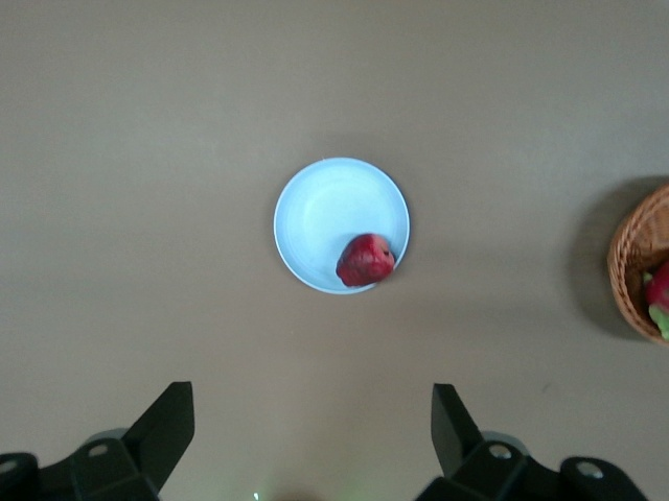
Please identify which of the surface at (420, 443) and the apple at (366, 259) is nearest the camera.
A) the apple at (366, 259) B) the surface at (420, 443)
A)

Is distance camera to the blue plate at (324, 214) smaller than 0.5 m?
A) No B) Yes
A)

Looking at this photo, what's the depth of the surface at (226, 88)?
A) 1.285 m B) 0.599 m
B)

